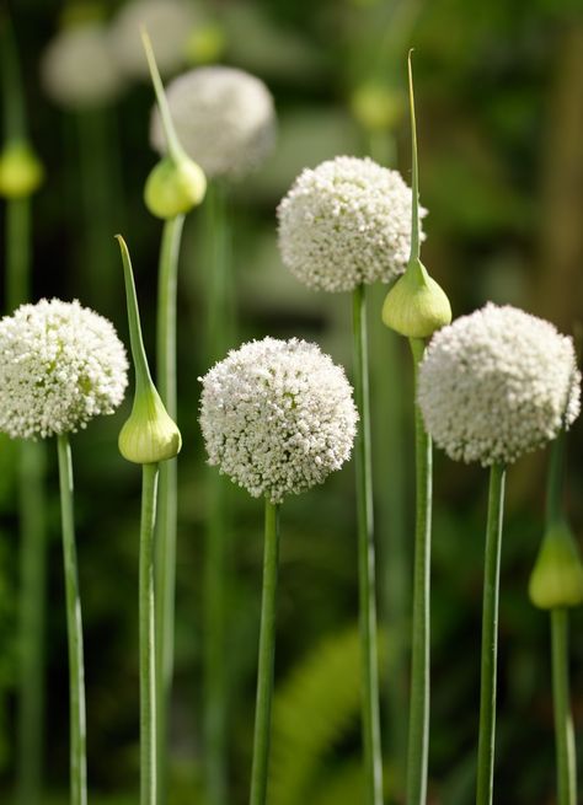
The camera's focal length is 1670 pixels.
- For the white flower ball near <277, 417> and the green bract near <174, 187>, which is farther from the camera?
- the green bract
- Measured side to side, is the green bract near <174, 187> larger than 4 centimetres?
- nope
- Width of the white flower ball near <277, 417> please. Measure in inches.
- 2.4 inches
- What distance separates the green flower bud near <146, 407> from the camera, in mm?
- 654 millimetres
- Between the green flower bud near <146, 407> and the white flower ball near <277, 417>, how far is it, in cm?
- 5.4 centimetres
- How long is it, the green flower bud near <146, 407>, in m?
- 0.089 metres
